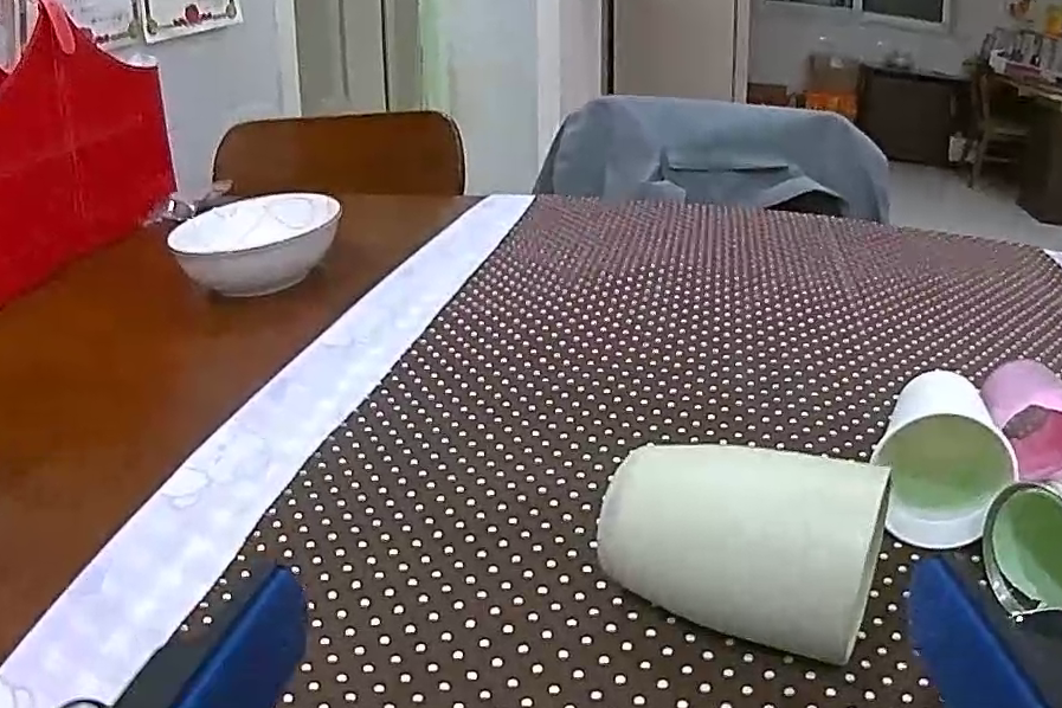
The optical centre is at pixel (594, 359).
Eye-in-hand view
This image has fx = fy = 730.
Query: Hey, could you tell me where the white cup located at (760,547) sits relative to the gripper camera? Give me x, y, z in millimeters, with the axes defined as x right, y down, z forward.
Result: (54, 65, 242)
